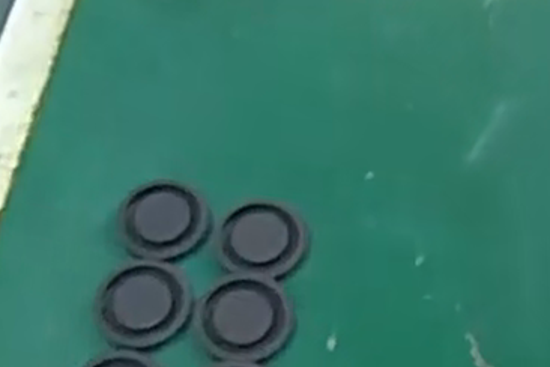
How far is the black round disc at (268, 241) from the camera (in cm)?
55.8
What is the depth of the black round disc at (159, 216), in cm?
56.6
